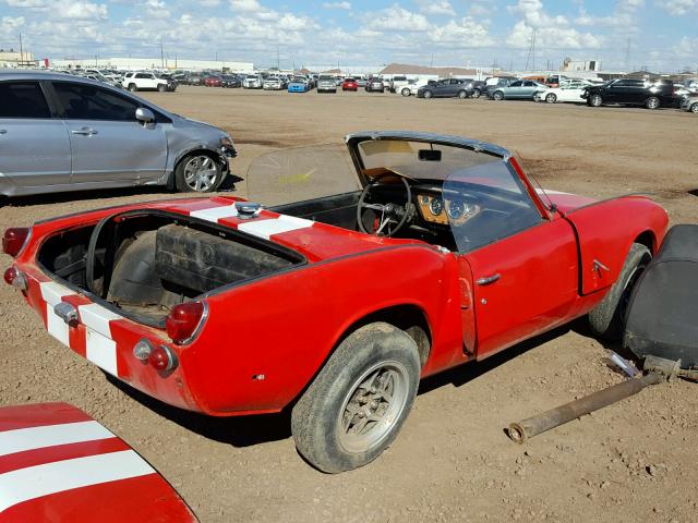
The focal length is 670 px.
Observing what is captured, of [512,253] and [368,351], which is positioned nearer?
[368,351]

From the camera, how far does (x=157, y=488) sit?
7.52ft

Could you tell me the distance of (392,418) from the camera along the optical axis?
3197 millimetres

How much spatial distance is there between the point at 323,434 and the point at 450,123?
816 inches

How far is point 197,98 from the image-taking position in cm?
3781

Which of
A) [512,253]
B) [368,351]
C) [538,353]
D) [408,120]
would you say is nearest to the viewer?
[368,351]

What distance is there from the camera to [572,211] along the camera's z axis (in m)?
4.09

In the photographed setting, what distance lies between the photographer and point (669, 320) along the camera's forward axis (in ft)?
13.1

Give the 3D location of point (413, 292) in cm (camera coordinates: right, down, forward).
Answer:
(29, 14, 300)

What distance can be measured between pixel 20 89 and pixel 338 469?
6.77 m

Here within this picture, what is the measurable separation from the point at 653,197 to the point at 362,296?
26.3ft

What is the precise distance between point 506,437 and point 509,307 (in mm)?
667

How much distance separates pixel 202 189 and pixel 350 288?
7.04 m

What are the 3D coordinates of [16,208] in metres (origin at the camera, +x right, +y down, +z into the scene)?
(-4.03, -0.64, 8.08)

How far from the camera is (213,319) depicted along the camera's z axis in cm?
240

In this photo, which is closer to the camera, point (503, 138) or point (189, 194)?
point (189, 194)

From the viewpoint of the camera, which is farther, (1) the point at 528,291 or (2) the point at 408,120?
(2) the point at 408,120

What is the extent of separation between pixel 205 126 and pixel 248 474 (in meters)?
7.20

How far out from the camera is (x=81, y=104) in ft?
27.0

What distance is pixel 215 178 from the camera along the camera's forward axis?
948 centimetres

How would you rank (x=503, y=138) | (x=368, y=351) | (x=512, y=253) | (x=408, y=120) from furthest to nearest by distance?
(x=408, y=120) → (x=503, y=138) → (x=512, y=253) → (x=368, y=351)

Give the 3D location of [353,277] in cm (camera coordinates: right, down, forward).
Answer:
(2, 7, 279)

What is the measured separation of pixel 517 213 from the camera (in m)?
3.76
